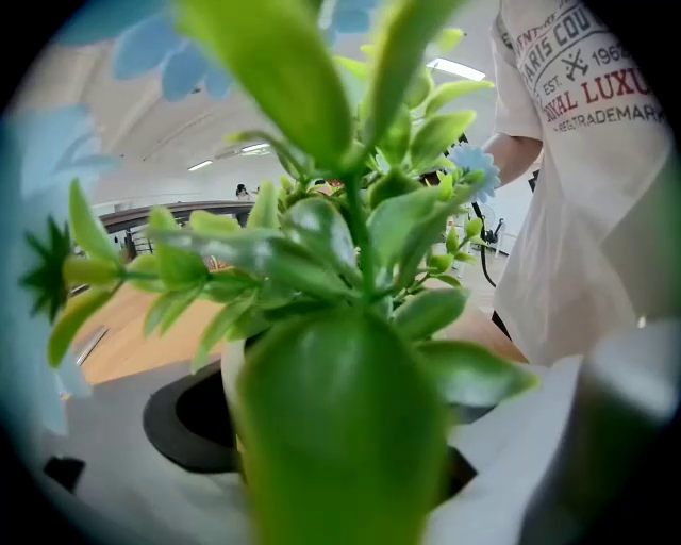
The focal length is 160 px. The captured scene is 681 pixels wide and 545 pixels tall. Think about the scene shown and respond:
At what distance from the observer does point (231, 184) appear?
4.180 m

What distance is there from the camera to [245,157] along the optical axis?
13.074 ft

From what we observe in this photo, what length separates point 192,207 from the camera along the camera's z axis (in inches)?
26.01
